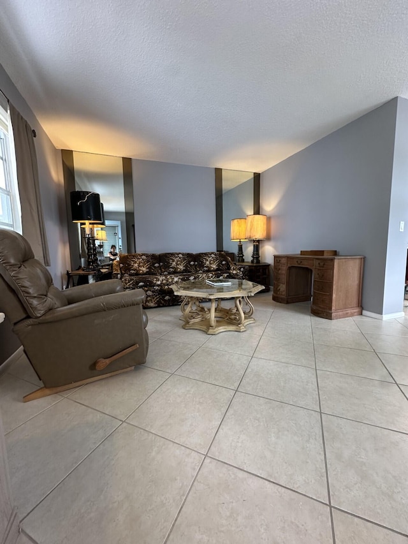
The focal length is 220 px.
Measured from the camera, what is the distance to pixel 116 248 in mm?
4035

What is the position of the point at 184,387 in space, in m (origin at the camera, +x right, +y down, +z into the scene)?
(-0.13, 0.75, 1.41)

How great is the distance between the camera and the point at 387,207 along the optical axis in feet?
8.14

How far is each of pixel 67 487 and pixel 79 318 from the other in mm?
775

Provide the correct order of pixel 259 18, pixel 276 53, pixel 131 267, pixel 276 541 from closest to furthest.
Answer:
1. pixel 276 541
2. pixel 259 18
3. pixel 276 53
4. pixel 131 267

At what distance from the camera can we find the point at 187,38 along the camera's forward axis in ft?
5.38

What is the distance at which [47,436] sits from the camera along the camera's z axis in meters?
1.06

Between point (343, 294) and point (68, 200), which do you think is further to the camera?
point (68, 200)

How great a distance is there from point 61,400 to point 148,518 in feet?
2.95

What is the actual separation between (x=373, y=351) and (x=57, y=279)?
3.75 meters

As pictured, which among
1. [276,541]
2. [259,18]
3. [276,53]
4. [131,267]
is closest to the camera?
[276,541]

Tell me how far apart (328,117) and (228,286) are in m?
2.44

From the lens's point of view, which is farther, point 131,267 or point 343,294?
point 131,267

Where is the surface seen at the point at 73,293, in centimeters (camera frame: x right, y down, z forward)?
(-109, 18, 181)

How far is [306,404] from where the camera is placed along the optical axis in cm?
125

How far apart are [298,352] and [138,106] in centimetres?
302

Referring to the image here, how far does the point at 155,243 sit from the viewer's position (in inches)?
163

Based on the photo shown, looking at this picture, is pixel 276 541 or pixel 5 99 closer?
pixel 276 541

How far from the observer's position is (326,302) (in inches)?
107

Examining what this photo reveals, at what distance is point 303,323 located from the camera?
8.40 ft

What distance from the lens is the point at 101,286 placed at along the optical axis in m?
1.91

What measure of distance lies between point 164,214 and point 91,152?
1512mm

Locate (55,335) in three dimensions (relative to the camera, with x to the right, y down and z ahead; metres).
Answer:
(-0.89, 0.38, 1.30)
